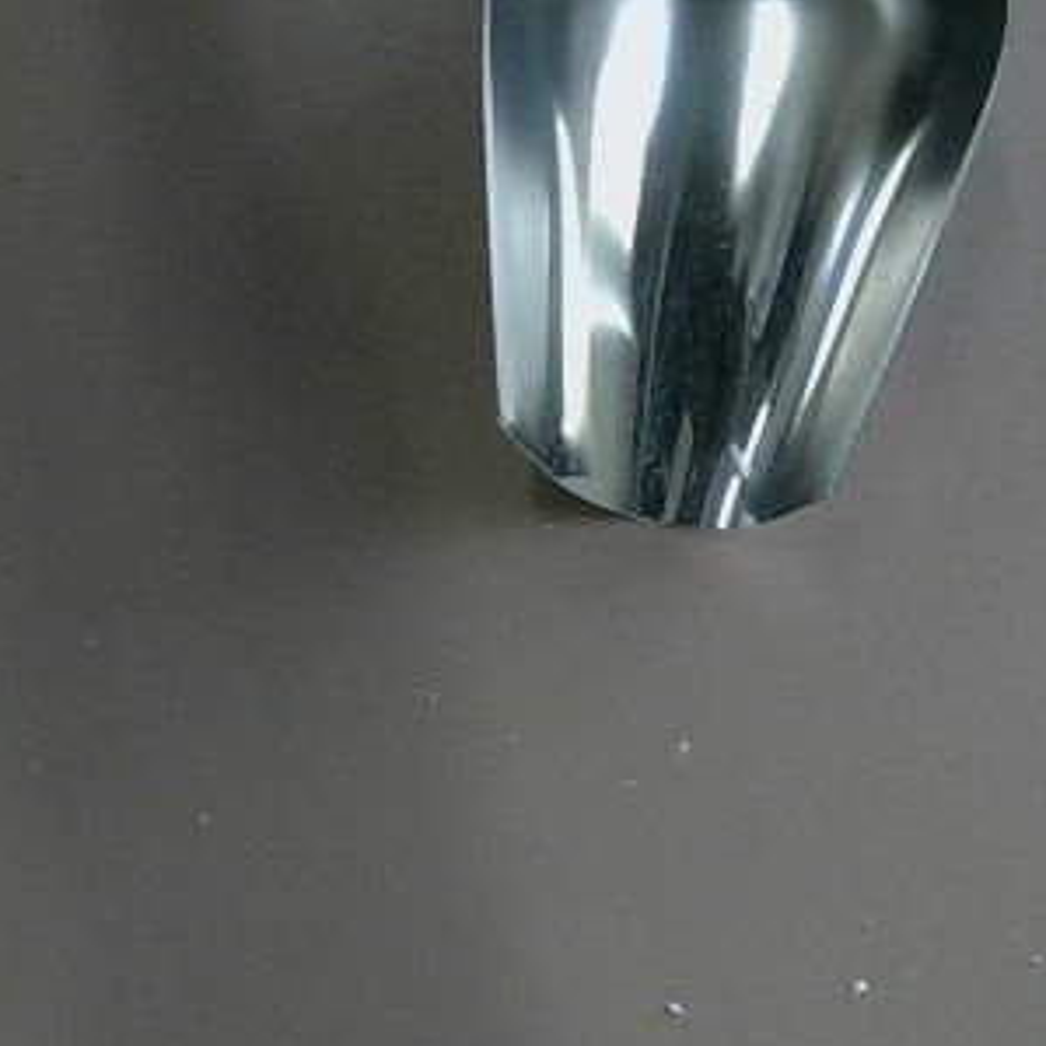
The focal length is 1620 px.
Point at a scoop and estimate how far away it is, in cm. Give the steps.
Position in the image: (732, 152)
Endpoints: (484, 166), (967, 166)
Size in pixels = 967 - 484 = 483 px
Physical size ~ 9.2 cm
Distance = focal length * physical size / size in pixels = 1620 * 9.2 / 483 = 30.9 cm
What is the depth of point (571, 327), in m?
0.315
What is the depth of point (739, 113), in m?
0.314
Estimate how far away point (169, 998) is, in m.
0.341
